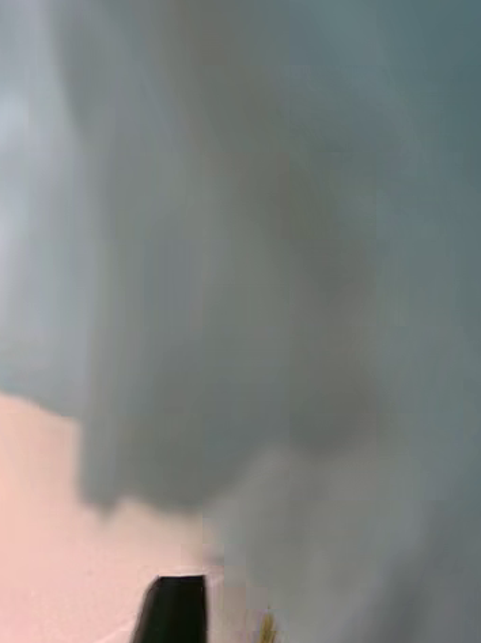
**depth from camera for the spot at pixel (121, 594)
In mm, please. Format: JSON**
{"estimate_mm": 123}

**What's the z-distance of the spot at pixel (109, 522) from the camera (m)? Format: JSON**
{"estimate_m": 0.121}

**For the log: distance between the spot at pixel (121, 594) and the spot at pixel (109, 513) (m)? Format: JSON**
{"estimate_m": 0.020}

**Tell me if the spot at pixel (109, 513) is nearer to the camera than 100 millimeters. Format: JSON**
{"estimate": false}

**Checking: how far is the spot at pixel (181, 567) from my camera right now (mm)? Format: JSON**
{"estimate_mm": 117}

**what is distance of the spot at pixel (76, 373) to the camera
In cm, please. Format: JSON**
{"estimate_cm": 11.9}

